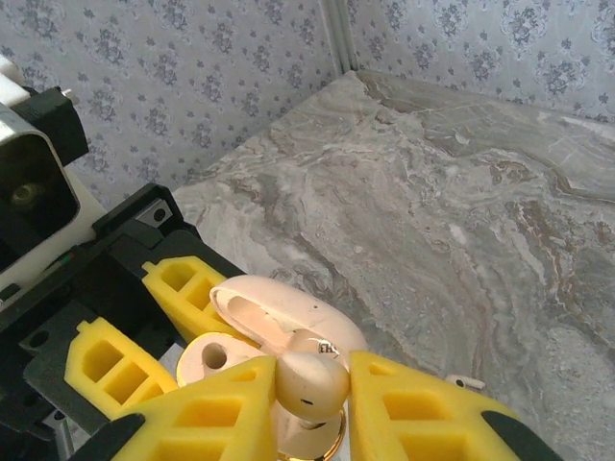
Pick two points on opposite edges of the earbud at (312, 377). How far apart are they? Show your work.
Actual span ≈ 1.5 cm
Edges: (312, 352), (312, 422)
Span in the image = 422 − 352 = 70 px
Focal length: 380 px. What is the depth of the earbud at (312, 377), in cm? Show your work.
Distance from the camera = focal length × actual span / span in the image = 380 × 1.5 / 70 = 8.1 cm
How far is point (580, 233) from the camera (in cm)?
38.2
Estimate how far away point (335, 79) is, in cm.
77.8
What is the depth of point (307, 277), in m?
0.444
